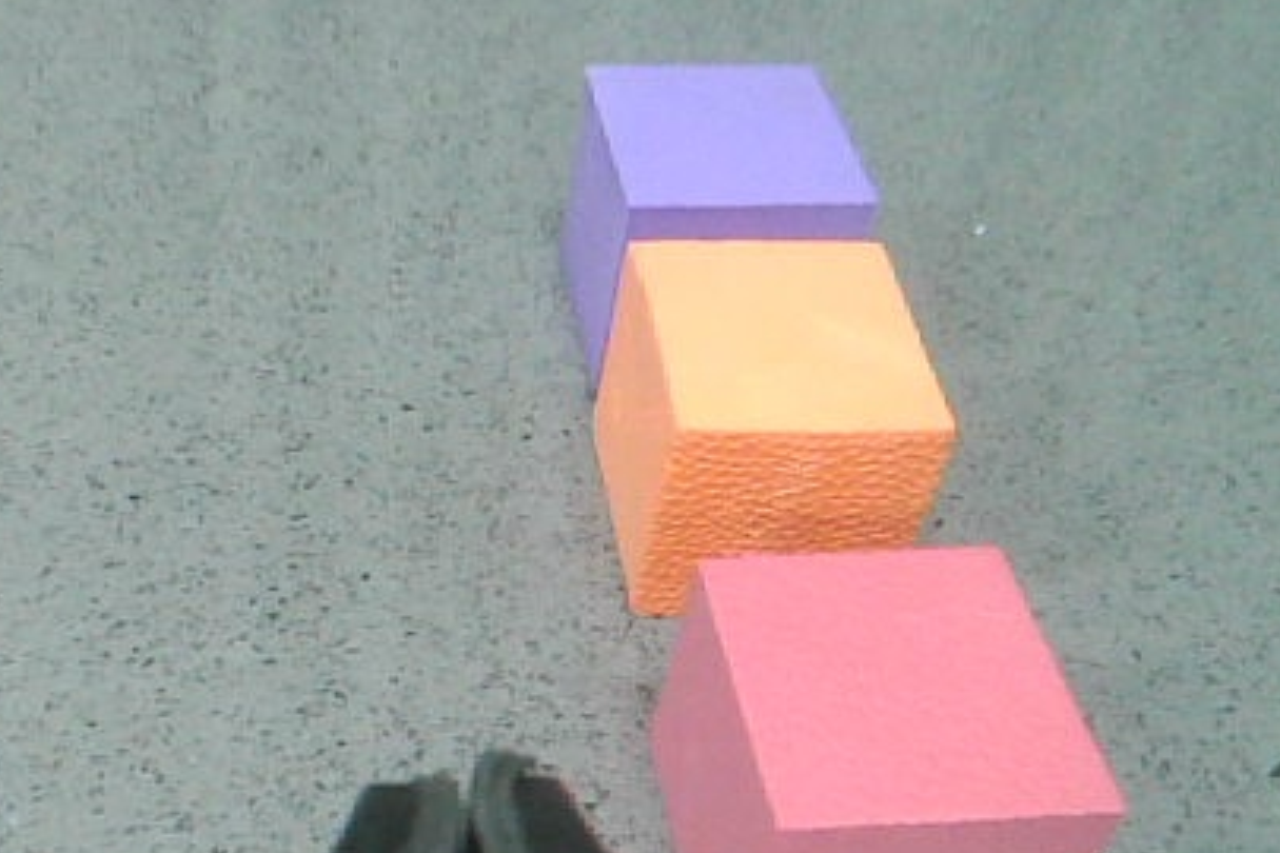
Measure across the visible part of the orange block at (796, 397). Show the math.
Actual span ≈ 8.0 cm
Endpoints: (598, 441), (929, 369)
Apparent span = √((929 − 598)² + (441 − 369)²) = 339 px
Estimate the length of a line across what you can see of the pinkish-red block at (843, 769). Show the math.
Actual span ≈ 8.4 cm
Endpoints: (662, 783), (1097, 751)
Apparent span = √((1097 − 662)² + (783 − 751)²) = 436 px
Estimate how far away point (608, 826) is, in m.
0.314
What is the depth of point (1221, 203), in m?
0.483
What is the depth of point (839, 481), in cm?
32.5
